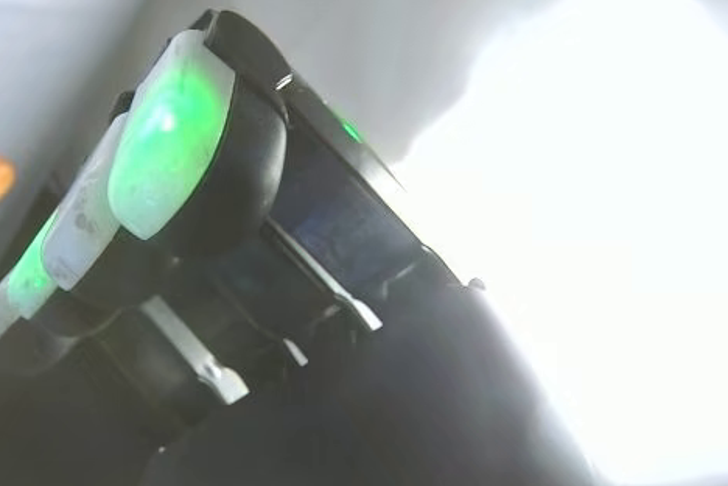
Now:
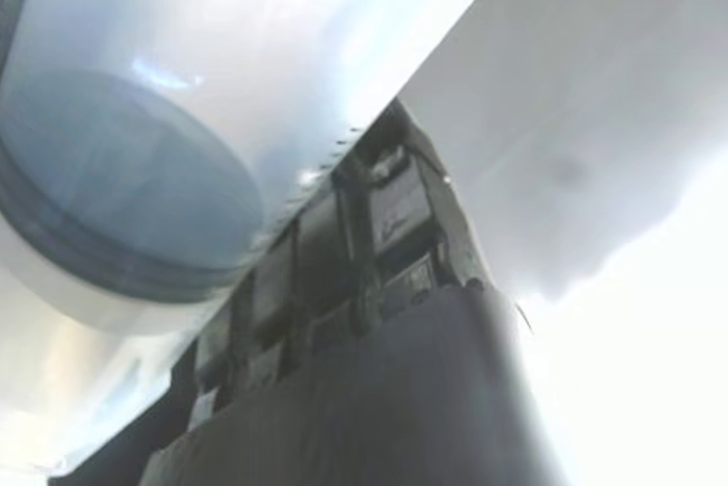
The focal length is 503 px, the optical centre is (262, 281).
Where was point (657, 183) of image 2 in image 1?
[459, 47]
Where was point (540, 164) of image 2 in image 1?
[362, 28]
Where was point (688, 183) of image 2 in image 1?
[484, 47]
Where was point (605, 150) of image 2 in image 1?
[415, 14]
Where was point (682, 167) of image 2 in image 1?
[478, 32]
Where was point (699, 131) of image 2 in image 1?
out of view
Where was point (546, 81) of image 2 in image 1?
out of view
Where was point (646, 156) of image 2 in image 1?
[449, 21]
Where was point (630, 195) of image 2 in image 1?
[438, 60]
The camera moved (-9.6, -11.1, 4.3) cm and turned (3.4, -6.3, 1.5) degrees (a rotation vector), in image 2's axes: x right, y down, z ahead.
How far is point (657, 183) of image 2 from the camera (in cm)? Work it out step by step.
Match in image 1: (459, 47)
Lens distortion: small
Corrected for the turn = (459, 47) rotated by (-3.4, 6.3, -1.5) degrees = (514, 66)
Parallax in x = 514 - 657 = -143 px
Pixels from centre = 514 - 262 = 252 px
Depth = (focal length * move right - pixels from centre * move ahead) / parallax = (503 * (-9.6) - 252 * 4.3) / (-143) = (-4828.8 - 1083.6) / (-143) = -5912.4 / (-143) = 41.3 cm
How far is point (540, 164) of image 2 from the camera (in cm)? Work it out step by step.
Match in image 1: (362, 28)
Lens distortion: small
Corrected for the turn = (362, 28) rotated by (-3.4, 6.3, -1.5) degrees = (411, 55)
Parallax in x = 411 - 540 = -129 px
Pixels from centre = 411 - 262 = 149 px
Depth = (focal length * move right - pixels from centre * move ahead) / parallax = (503 * (-9.6) - 149 * 4.3) / (-129) = (-4828.8 - 640.7) / (-129) = -5469.5 / (-129) = 42.4 cm
